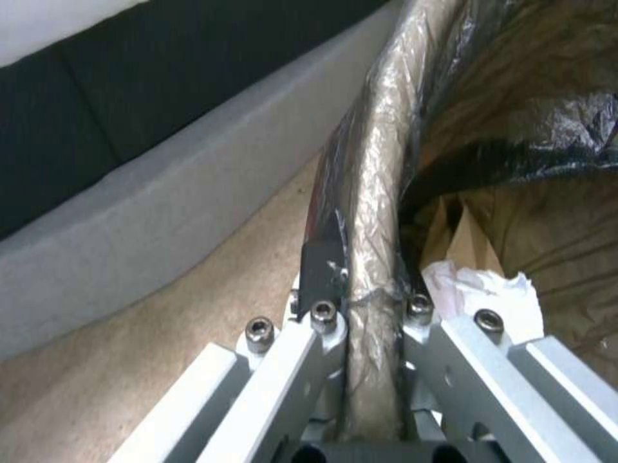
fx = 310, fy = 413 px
Q1. Work out how far the spot at x=282, y=119 is from the camera's viewpoint. (Unit: inches) No need to be exact.
A1. around 21 inches

Q2. Tell me which of the spot at x=242, y=227 and the spot at x=46, y=305 is more distant from the lens.
A2. the spot at x=242, y=227

Q3. What's the distance to the spot at x=100, y=346 from the camera position in inches? No need to be exact.
A3. around 19 inches

Q4. Which is the closer of the two, the spot at x=210, y=82 or the spot at x=214, y=271?
A4. the spot at x=210, y=82

Q5. how about the spot at x=24, y=381, is it farther than 40 inches from the camera
(yes/no)
A5. no

Q6. Judging from the image, how far is the spot at x=214, y=271 from the spot at x=210, y=82 in inches? No need to be exact.
A6. around 9 inches

